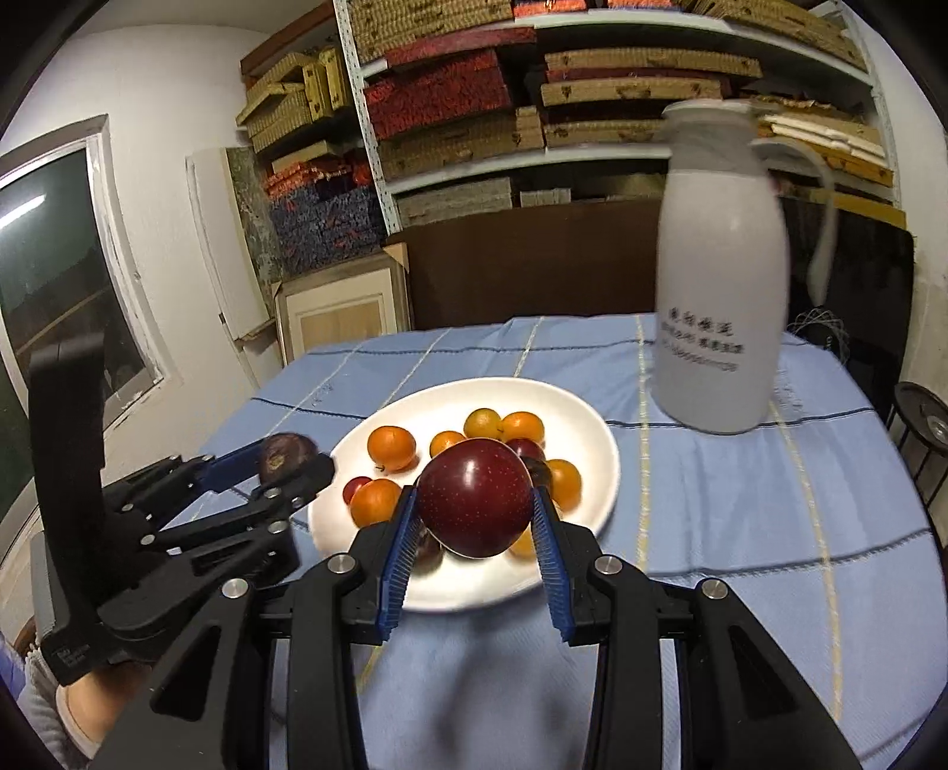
Prompt: Please check if the red plum's width goes beyond 0.026 m.
Response: yes

Prompt: Camera-to-red plum range?
Response: 0.108 m

